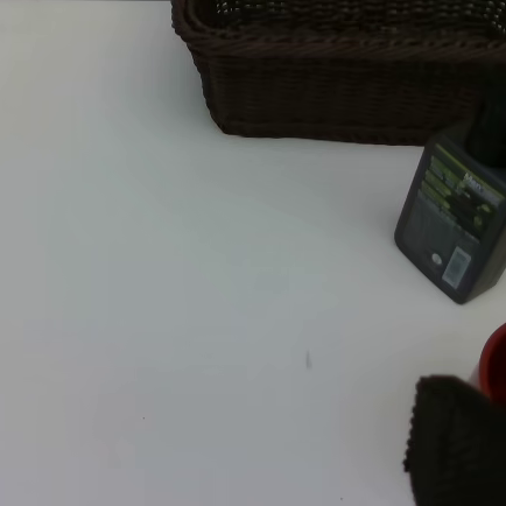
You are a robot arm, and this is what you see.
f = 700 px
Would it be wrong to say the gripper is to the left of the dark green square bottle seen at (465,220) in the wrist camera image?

no

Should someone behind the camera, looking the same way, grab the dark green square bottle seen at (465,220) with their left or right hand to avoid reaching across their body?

right

